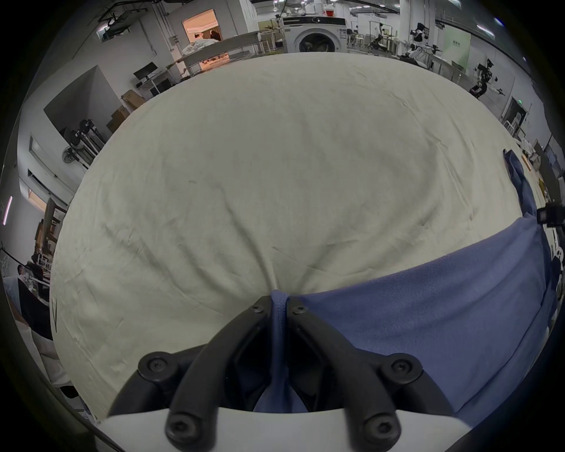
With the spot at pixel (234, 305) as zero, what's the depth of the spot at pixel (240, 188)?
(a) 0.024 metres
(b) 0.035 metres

b

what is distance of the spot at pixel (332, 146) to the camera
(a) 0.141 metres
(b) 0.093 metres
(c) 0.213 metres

a

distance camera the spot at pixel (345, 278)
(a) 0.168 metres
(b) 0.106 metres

b

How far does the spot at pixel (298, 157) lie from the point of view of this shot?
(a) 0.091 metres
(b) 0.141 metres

b

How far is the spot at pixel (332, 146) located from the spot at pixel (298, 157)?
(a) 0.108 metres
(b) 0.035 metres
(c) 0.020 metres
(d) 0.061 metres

b

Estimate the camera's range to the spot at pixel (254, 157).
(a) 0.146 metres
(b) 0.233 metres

a

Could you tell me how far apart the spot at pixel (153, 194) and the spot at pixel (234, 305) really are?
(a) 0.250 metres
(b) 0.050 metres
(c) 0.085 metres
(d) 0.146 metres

d

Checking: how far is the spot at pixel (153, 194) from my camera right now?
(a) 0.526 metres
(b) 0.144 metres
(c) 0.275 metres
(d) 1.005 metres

b

